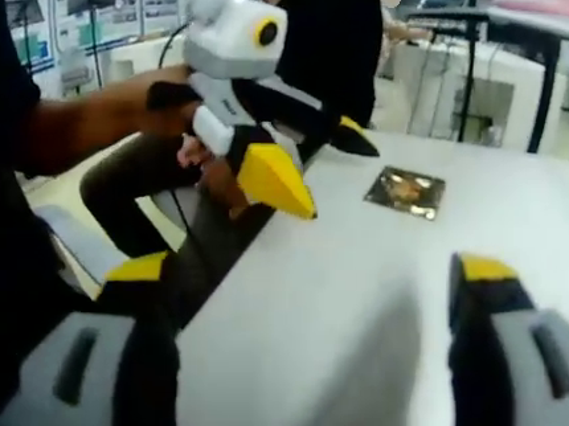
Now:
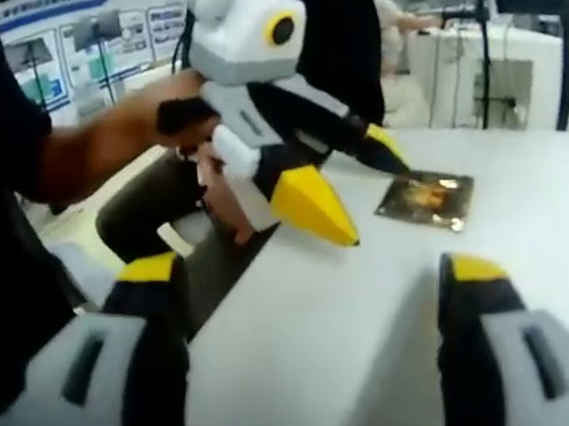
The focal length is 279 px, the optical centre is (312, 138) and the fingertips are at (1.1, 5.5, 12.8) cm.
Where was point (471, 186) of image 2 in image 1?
[443, 188]
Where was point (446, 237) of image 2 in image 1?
[421, 225]
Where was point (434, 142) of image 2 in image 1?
[411, 146]
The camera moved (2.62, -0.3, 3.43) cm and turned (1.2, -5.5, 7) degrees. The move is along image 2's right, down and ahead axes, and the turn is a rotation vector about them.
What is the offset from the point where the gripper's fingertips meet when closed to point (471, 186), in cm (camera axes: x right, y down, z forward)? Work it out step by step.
In image 1: (443, 188)
Lens distortion: too large to triangulate
Depth by eye: about 18.7 cm
Right of the camera: about 12.2 cm
Down from the camera: about 3.8 cm
From the fingertips = (right, down, depth) - fingertips = (12.2, 3.8, 18.7) - (1.1, 5.5, 12.8) = (11.1, -1.7, 5.9) cm
If I closed now, would that point be between the fingertips? no
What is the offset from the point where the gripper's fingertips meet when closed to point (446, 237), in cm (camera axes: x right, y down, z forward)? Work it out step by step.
In image 1: (421, 225)
Lens distortion: too large to triangulate
Depth by eye: about 14.9 cm
Right of the camera: about 8.2 cm
Down from the camera: about 6.1 cm
From the fingertips = (right, down, depth) - fingertips = (8.2, 6.1, 14.9) - (1.1, 5.5, 12.8) = (7.1, 0.6, 2.1) cm
If I closed now, would that point be between the fingertips? no
